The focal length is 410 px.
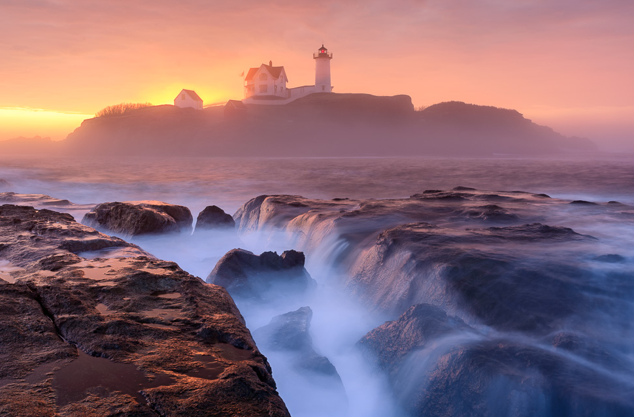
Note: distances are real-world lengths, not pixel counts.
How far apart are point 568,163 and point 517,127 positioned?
33.3m

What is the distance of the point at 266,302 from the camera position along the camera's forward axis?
18.3 ft

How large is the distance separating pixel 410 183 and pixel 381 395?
80.5 ft

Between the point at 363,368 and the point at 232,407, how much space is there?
102 inches

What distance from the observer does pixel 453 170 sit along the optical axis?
38067mm

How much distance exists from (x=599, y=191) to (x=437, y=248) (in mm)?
20679

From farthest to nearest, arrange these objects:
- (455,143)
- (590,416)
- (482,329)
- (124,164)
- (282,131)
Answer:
(455,143) → (282,131) → (124,164) → (482,329) → (590,416)

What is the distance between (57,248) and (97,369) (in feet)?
8.01

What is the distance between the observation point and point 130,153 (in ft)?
215

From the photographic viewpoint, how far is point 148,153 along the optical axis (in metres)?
63.7

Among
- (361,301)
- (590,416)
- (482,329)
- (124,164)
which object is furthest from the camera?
(124,164)

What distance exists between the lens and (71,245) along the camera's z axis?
4146 millimetres

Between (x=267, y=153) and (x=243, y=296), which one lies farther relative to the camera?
(x=267, y=153)

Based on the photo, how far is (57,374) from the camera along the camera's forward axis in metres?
1.99

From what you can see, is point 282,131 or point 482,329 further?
point 282,131

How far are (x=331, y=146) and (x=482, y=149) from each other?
28.1 metres

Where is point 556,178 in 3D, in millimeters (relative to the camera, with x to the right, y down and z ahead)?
(16374, -2142, 29350)

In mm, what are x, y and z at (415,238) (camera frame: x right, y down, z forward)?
(1340, 400, 5790)

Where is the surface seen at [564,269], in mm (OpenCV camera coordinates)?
(2768, 678, 4852)

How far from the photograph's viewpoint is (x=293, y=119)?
205ft

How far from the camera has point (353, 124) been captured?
66.8m

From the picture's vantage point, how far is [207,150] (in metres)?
60.8

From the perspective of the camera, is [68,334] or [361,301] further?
[361,301]
